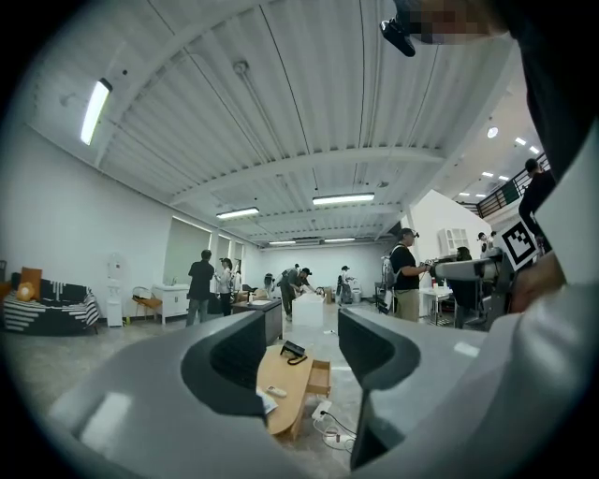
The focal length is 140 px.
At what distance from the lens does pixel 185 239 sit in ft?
10.891

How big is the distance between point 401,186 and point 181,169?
4.295 metres

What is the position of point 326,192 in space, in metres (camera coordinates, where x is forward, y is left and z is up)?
(2.898, -0.535, 1.059)

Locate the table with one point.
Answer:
(282,379)

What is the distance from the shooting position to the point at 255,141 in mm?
1614

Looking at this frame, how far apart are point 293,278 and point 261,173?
2.424 m

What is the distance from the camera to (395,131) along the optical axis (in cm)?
134.6

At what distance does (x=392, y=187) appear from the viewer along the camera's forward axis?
8.457 ft

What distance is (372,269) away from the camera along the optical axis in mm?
4826

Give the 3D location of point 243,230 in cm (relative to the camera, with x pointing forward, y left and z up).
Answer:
(479.7, 203.2, 39.4)

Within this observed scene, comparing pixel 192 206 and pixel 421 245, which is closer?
pixel 421 245

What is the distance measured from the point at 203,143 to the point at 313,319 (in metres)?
3.819

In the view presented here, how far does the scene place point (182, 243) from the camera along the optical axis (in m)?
3.182

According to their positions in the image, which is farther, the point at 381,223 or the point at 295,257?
the point at 295,257

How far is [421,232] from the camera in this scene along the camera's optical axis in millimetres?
2509

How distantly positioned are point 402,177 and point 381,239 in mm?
3151

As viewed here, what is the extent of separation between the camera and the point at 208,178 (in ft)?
7.340

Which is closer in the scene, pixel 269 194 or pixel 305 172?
pixel 305 172
